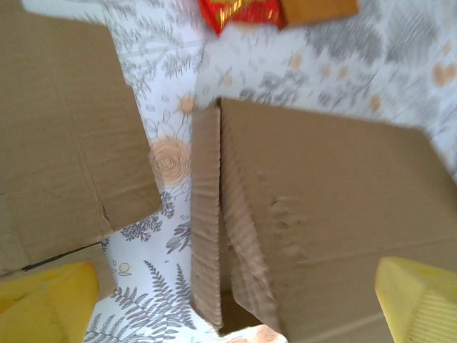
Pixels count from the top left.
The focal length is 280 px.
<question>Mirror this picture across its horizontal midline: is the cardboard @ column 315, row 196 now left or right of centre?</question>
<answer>right</answer>
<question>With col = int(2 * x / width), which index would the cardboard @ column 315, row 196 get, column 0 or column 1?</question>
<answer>column 1</answer>
